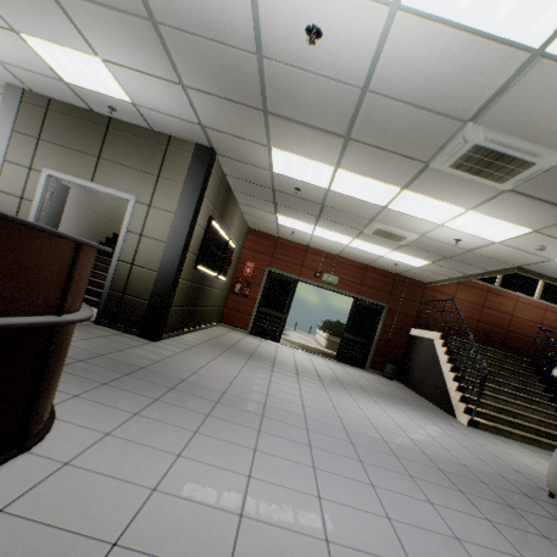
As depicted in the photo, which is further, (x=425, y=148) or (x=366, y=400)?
(x=366, y=400)

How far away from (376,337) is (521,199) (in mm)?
8221

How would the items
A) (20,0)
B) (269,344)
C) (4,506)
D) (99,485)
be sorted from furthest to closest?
(269,344) → (20,0) → (99,485) → (4,506)

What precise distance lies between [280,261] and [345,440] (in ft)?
29.6

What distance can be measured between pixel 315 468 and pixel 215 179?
562cm

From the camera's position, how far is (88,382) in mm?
3516

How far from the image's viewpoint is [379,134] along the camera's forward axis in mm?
4442

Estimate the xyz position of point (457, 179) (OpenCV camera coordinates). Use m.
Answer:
(2.20, -1.18, 4.87)

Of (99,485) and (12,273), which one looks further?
(99,485)

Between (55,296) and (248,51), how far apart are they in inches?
115

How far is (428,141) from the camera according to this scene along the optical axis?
425 centimetres

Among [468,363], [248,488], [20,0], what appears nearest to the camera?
[248,488]

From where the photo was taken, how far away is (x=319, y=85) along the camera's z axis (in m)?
3.94

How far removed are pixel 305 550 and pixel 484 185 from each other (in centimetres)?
451

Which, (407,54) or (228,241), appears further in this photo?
(228,241)

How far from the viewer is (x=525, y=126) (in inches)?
137

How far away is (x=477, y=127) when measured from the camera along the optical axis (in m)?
3.70

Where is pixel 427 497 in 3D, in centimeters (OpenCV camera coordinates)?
(125, 185, 305)

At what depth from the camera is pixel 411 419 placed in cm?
626

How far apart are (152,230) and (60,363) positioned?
14.7 ft

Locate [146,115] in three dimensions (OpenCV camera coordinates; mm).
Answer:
(-1931, -2368, 6143)

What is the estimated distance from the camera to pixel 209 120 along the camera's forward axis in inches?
219

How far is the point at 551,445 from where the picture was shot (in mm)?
7279
